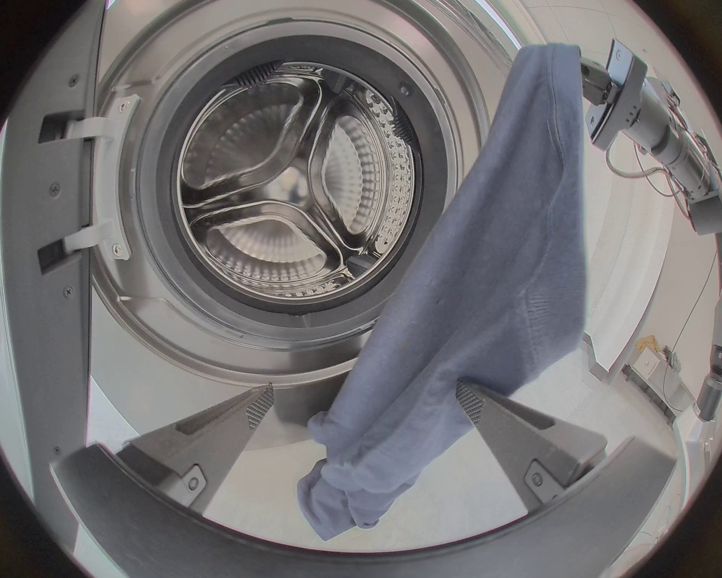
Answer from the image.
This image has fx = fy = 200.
[request] Point <257, 441> — depth? Round it.
[reply] 28cm.
[request] Can you estimate how far point <256, 254> is from point <335, 292>? Round it.
[reply] 26cm.
[request] Compute the depth of point <352, 197> in camera coordinates. Round it.
[reply] 47cm.
[request] Give me the range from the camera to point <283, 151>. Round it.
[reply] 33cm.
[request] distance point <257, 441> and point <262, 204>
Round it.
[reply] 47cm.
[request] Is it the case that point <256, 254> lies farther from the camera than point <267, 146>?
[reply] Yes.
[request] quick q: point <335, 292> under 60cm from the cam?
[reply] Yes.
[request] Based on this photo, what's the distance between point <267, 146> and point <352, 197>? Round it.
[reply] 23cm.
